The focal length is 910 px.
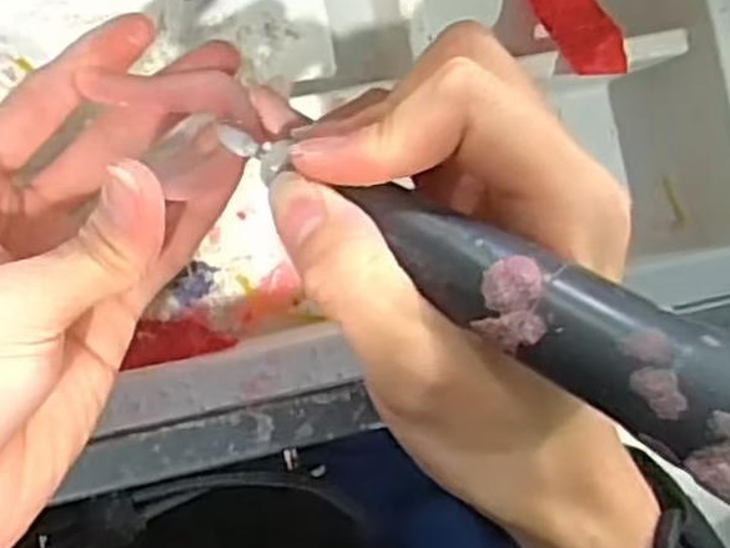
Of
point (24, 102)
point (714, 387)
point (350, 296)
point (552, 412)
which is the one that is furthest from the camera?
point (24, 102)

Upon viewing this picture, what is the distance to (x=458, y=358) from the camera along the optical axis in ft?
0.692

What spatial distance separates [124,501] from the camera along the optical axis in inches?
10.96

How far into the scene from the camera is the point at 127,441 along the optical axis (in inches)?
10.22

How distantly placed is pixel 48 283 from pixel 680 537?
0.172m

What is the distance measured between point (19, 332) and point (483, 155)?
4.42 inches

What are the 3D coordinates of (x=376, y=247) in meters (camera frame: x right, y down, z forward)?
(0.002, -0.006, 0.203)

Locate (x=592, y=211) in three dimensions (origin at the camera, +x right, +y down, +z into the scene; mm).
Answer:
(50, -14, 209)

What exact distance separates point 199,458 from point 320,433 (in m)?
0.037

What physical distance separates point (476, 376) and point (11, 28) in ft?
0.762

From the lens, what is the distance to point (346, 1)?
365 mm

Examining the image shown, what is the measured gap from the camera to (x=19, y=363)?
8.01 inches

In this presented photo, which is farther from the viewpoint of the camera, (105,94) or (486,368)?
(105,94)

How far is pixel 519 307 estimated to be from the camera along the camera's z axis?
19.5cm

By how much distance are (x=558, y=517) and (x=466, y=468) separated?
0.030 metres

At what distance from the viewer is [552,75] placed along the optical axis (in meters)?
0.360

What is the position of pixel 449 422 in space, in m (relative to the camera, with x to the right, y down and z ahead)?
(0.019, 0.034, 0.214)

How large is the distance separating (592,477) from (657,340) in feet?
0.209

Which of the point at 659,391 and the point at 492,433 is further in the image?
the point at 492,433

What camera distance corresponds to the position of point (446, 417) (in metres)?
0.213

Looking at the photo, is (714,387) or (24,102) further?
(24,102)

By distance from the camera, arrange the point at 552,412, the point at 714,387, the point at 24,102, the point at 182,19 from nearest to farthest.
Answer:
the point at 714,387 → the point at 552,412 → the point at 24,102 → the point at 182,19

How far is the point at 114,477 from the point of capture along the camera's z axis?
259 mm
